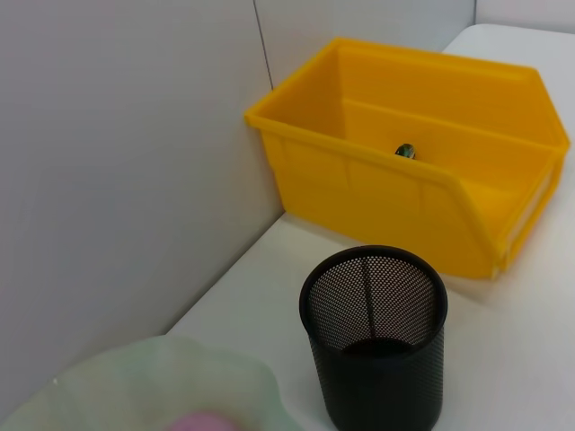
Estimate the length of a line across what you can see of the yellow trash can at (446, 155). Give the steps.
Physical span: about 24.5 cm
Edge pixels: (275, 88), (550, 196)
Span in the image = sqrt((550 - 275)^2 + (196 - 88)^2) = 295 px
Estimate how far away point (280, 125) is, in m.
0.437
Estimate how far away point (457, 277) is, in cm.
44.3
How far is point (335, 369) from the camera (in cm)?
30.5
